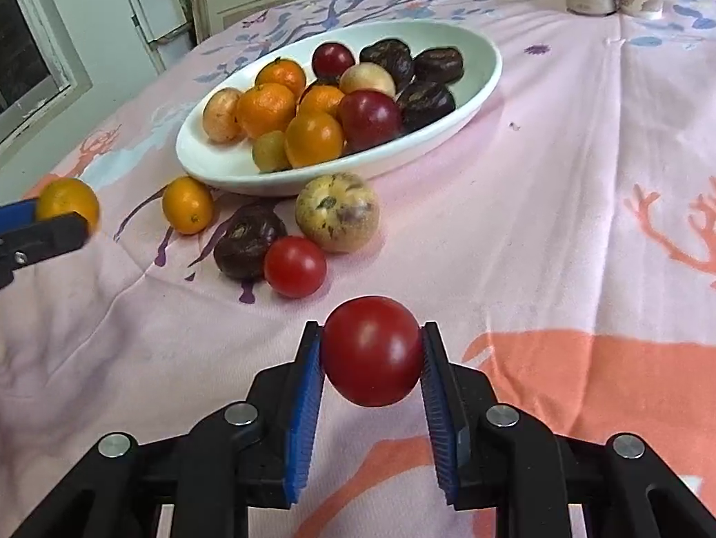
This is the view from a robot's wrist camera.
Question: Would 'it's to the right of the red tomato at <371, 350>' be a correct hint for locating the dark brown fruit at <246, 240> in this photo?
Answer: No.

Question: Suppose a depth sensor's output is colored so far things are bright and near things are dark. Which of the dark brown fruit at <246, 240> or the red tomato at <371, 350> shows up brighter?
Answer: The dark brown fruit.

Question: Which direction, right or left, should a viewer glance to move from the red tomato at <371, 350> over to the dark brown fruit at <246, 240> in this picture?
Answer: Left.

Question: If someone said the dark brown fruit at <246, 240> is farther from the camera than the red tomato at <371, 350>, would they be right or wrong?
Answer: Right.

